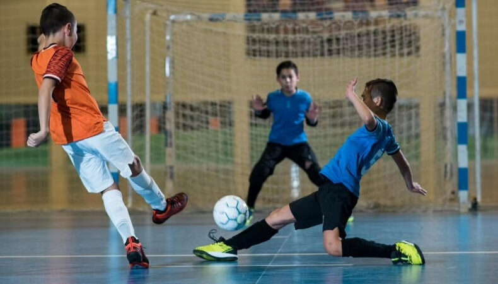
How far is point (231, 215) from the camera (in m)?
10.487
